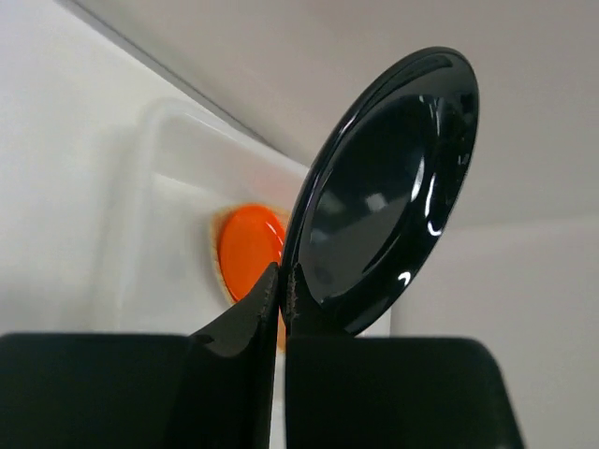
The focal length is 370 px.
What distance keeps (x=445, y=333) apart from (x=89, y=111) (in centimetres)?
80.0

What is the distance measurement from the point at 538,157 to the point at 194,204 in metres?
0.518

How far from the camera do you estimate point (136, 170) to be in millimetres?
319

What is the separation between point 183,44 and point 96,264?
27.5 centimetres

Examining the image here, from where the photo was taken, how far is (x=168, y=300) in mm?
451

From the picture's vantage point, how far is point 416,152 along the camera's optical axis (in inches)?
7.34

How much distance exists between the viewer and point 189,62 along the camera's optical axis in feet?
1.528

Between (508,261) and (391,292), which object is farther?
(508,261)

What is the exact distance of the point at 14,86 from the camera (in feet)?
1.158

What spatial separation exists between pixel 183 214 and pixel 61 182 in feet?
0.476

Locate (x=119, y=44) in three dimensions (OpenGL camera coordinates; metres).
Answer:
(-0.218, 0.222, -0.440)

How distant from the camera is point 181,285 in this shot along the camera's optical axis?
46.7cm

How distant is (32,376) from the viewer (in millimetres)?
32

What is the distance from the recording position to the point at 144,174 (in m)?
0.322

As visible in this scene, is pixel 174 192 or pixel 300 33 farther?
pixel 174 192

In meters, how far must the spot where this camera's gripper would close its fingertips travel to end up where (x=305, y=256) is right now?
0.013

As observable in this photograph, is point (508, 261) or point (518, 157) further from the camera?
point (508, 261)

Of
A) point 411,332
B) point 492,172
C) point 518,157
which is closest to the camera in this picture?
point 518,157

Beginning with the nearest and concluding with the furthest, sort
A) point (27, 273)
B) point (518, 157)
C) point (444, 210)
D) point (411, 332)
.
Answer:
1. point (444, 210)
2. point (27, 273)
3. point (518, 157)
4. point (411, 332)

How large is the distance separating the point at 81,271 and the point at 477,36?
0.475m

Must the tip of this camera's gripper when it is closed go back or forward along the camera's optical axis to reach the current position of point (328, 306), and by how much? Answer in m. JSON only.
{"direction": "forward", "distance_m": 0.040}

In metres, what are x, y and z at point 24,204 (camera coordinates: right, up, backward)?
(-0.263, 0.023, -0.348)

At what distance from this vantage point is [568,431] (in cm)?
64.4

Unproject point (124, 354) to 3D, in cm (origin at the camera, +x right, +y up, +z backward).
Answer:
(-1.6, -1.1, -3.3)

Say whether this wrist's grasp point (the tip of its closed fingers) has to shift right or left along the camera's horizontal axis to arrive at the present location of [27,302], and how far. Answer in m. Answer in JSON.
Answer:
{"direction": "left", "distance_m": 0.249}

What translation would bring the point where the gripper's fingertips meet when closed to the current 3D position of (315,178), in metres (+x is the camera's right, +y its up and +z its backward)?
(0.012, 0.034, 0.020)

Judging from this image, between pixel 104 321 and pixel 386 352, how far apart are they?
0.428 metres
